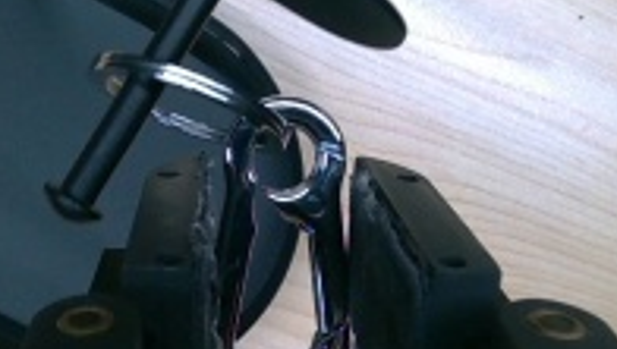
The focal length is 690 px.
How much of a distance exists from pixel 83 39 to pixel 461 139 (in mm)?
161

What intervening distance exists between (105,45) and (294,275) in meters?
0.122

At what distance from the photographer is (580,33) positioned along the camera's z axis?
303 mm

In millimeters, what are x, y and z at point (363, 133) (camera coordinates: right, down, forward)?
(22, -17, 290)

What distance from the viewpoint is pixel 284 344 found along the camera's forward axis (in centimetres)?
28.4

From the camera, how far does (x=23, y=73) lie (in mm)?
268

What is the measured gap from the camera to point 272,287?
27.9 centimetres

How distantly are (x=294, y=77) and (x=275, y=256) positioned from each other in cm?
7.4

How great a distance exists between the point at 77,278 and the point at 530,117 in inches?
7.88

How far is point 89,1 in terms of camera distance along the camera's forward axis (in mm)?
271

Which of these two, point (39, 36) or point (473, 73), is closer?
point (39, 36)

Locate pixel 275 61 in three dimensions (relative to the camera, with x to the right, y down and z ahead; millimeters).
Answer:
(-15, -47, 285)

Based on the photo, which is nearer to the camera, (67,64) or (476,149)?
(67,64)

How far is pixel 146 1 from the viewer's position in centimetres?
27.0

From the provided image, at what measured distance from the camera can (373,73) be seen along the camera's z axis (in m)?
0.290

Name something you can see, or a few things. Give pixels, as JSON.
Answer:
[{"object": "silver key ring", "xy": [168, 77]}, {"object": "silver snap clip", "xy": [319, 271]}]

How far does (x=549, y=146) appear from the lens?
0.301 meters
